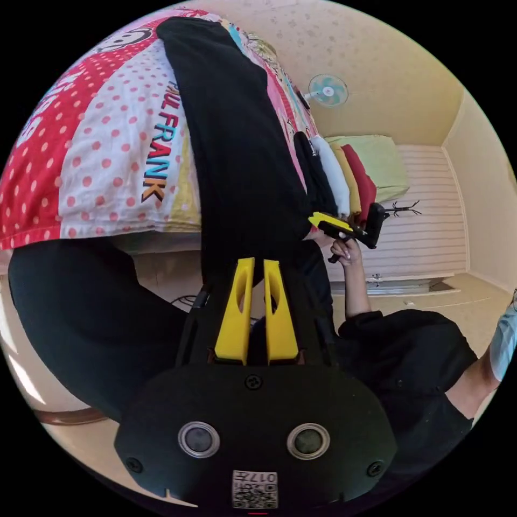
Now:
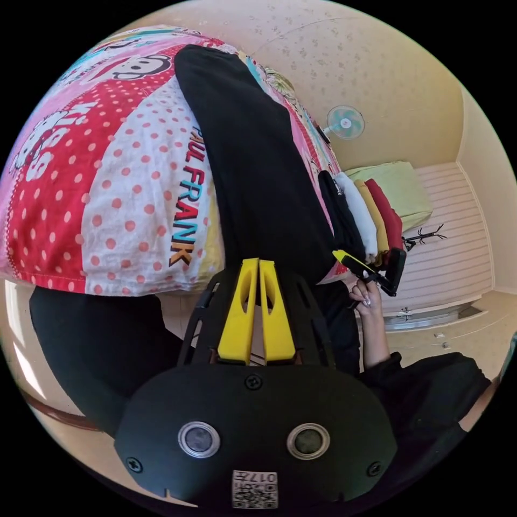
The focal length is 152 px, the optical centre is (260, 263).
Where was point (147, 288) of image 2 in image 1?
[120, 226]
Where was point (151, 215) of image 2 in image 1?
[127, 153]
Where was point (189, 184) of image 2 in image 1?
[163, 127]
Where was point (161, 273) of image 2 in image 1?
[134, 209]
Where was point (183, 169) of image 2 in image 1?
[159, 114]
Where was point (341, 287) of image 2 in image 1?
[314, 245]
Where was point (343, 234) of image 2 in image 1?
[316, 193]
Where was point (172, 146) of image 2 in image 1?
[149, 97]
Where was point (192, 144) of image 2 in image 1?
[168, 95]
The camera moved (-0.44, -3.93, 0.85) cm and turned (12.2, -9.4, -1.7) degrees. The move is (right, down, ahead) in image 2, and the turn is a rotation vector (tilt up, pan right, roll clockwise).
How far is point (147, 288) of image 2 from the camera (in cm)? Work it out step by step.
Match in image 1: (120, 226)
Lens distortion: too large to triangulate
Depth by eye ≈ 13.2 cm
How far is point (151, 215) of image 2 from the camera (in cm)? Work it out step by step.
Match in image 1: (127, 153)
Lens distortion: too large to triangulate
Depth by eye ≈ 11.5 cm
